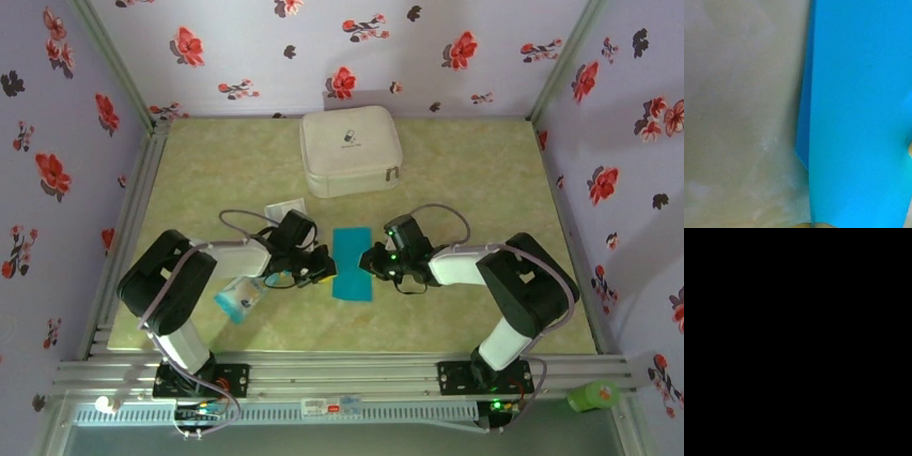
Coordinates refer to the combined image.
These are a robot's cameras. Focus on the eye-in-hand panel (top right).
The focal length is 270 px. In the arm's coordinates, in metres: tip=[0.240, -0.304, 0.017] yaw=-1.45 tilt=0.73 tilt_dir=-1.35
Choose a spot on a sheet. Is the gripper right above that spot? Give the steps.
Sheet: pixel (878, 108)
Going straight down, the gripper lands at: (808, 217)
Gap right in the picture ≈ 0.033 m
Gap up in the picture ≈ 0.033 m
Picture right, in the arm's axes = (cos(yaw), sin(yaw)) = (cos(-1.45), sin(-1.45)) = (0.121, -0.993)
Picture up, in the arm's axes = (-sin(yaw), cos(yaw)) = (0.993, 0.121)
Move = gap right × picture right + gap up × picture up = 0.033 × (0.121, -0.993) + 0.033 × (0.993, 0.121) = (0.037, -0.029) m
New position = tip + move = (0.240, -0.304) + (0.037, -0.029) = (0.277, -0.333) m
Length of the move = √(0.037² + (-0.029)²) = 0.047 m
Lined up (within 0.02 m)? 0.047 ≥ 0.02, so no
